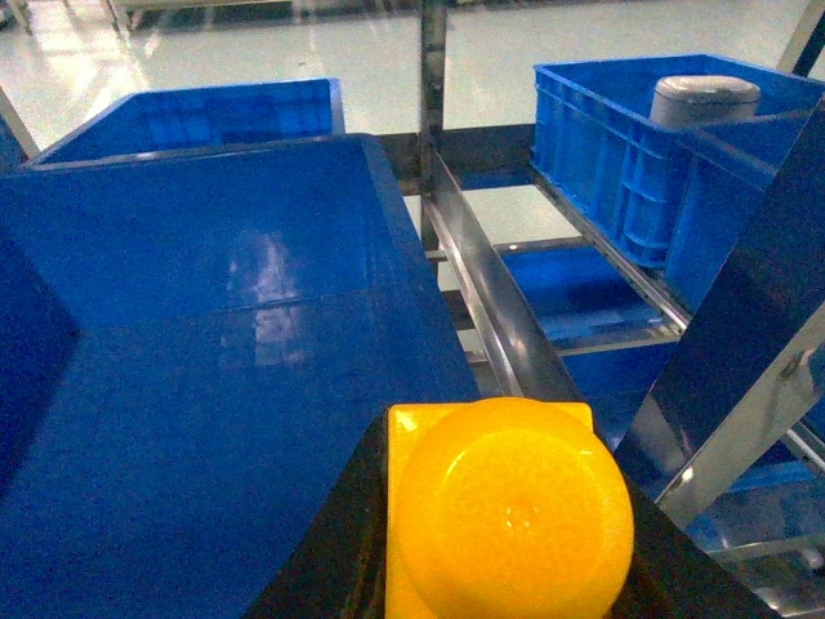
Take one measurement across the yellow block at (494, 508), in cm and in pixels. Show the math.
Actual size ≈ 3.3 cm
Endpoints: (387, 508), (632, 508)
Apparent size = 632 - 387 = 245 px
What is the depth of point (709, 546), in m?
0.352
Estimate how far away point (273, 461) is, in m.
0.400
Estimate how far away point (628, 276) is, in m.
0.676
